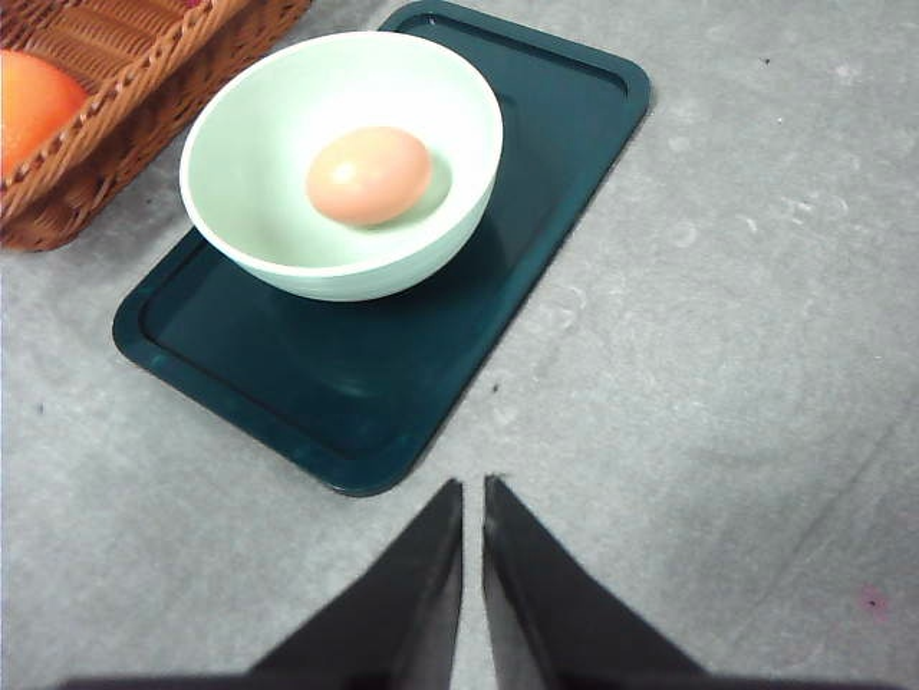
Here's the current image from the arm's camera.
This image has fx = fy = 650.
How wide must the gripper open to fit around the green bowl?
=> The breadth of the green bowl is about 127 mm.
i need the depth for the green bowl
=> The camera sees the green bowl at a depth of 299 mm.
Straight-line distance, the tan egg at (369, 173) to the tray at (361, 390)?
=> Straight-line distance, the tan egg to the tray: 96 mm.
